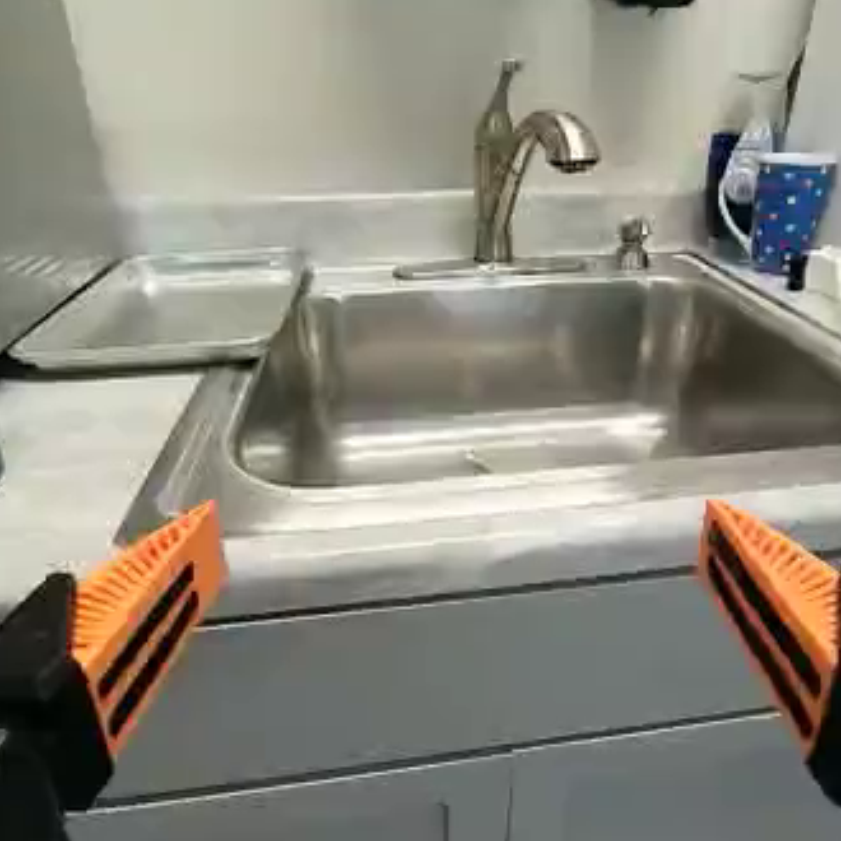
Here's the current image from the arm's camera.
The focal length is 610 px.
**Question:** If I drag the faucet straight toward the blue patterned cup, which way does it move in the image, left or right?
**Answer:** right

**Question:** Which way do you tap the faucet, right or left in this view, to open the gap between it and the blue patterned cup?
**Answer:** left

